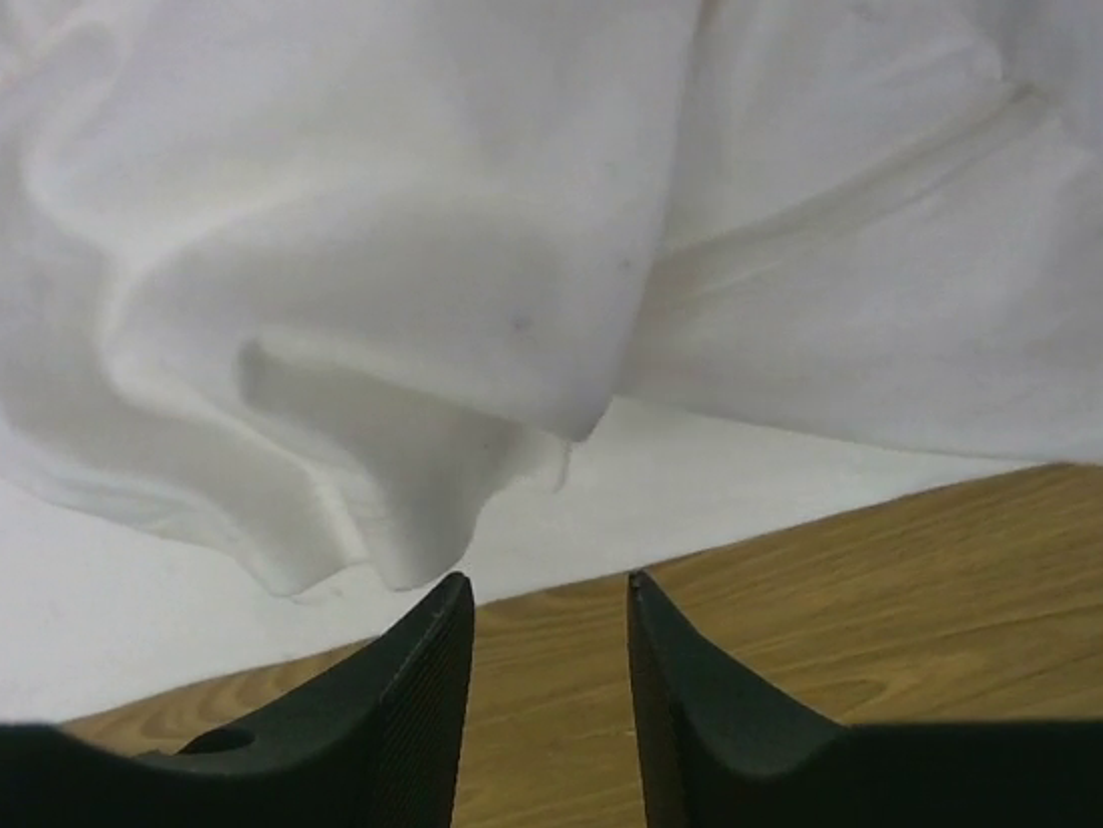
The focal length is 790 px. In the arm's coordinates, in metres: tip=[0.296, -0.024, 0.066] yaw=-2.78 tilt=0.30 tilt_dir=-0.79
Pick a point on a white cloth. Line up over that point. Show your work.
White cloth: at (298, 280)
Going straight down, the gripper lands at: (580, 441)
Gap right in the picture: about -0.060 m
Gap up in the picture: about 0.041 m
Picture right, in the arm's axes = (cos(yaw), sin(yaw)) = (cos(-2.78), sin(-2.78)) = (-0.935, -0.354)
Picture up, in the arm's axes = (-sin(yaw), cos(yaw)) = (0.354, -0.935)
Move = gap right * picture right + gap up * picture up = -0.060 * (-0.935, -0.354) + 0.041 * (0.354, -0.935) = (0.071, -0.017) m
New position = tip + move = (0.296, -0.024) + (0.071, -0.017) = (0.367, -0.041) m
Distance to move = sqrt(0.071^2 + (-0.017)^2) = 0.073 m
Lined up before the move (within 0.02 m)? 0.073 >= 0.02, so no
